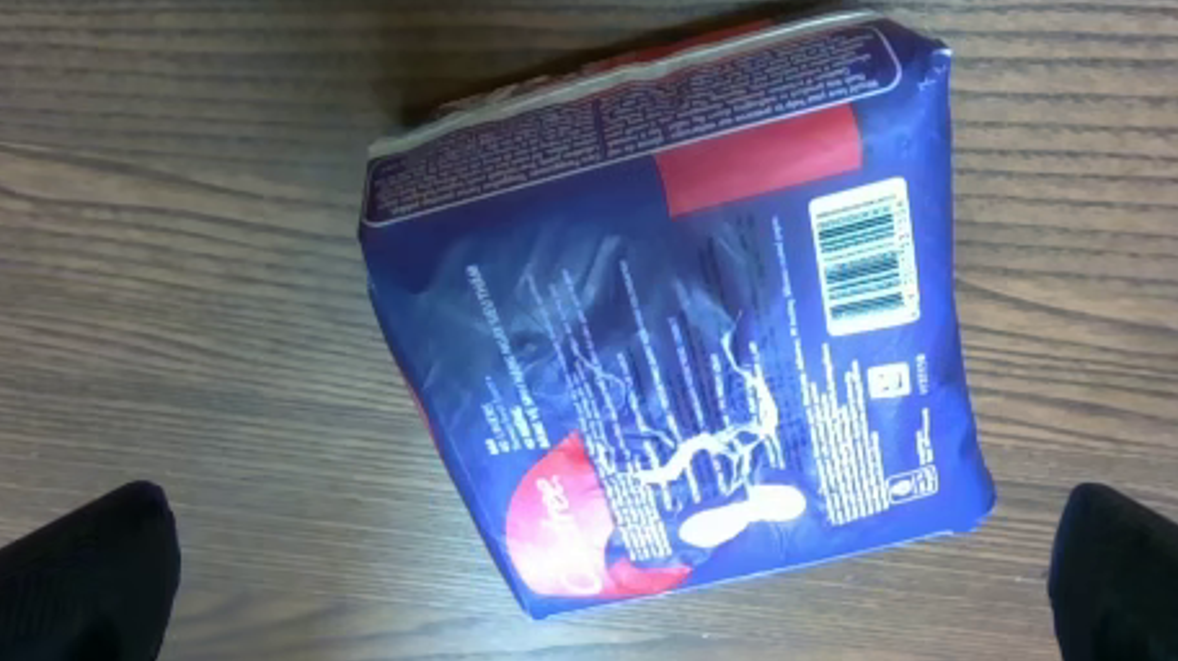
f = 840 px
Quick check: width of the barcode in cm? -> 1.9
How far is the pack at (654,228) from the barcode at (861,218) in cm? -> 3.9
